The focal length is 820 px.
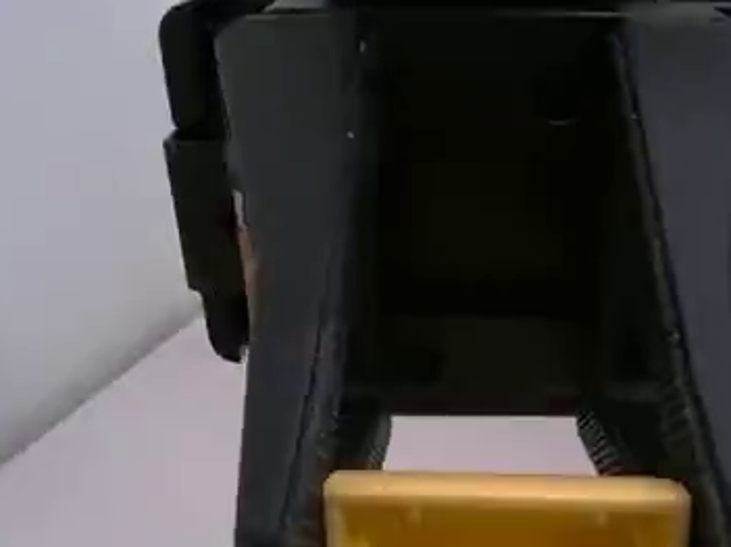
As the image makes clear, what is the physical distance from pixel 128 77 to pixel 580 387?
1.673 feet

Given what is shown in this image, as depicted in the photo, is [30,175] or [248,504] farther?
[30,175]

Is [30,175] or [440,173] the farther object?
[30,175]

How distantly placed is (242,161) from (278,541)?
0.145ft

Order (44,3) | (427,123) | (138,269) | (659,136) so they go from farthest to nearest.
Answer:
(138,269)
(44,3)
(427,123)
(659,136)

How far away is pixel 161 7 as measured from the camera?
1.972 ft

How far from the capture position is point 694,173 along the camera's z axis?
88mm

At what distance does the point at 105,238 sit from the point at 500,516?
0.552 metres

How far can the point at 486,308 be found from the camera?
0.438 feet

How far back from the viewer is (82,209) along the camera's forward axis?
0.560 m

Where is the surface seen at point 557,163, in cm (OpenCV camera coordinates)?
(2.9, -1.7, 12.3)

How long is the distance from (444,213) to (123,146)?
0.497m

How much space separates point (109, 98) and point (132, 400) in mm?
197

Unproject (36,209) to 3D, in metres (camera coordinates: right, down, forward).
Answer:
(-0.193, -0.037, 0.525)

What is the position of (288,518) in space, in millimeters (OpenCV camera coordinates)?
(-6, 19, 63)

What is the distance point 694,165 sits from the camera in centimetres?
8.9

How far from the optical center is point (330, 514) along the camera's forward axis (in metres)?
0.068

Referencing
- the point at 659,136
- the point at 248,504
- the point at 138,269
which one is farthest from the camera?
the point at 138,269

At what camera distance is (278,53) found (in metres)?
0.108

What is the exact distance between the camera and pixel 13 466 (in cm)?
49.9

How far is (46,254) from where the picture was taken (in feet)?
1.767

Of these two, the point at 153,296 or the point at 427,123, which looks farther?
the point at 153,296

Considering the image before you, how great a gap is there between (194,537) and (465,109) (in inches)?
14.70
